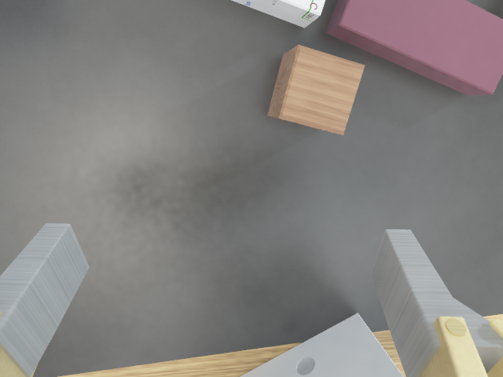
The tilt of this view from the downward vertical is 16°.
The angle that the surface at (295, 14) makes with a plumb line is 0°.
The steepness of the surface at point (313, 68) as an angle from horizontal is 0°.
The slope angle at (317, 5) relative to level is 1°.
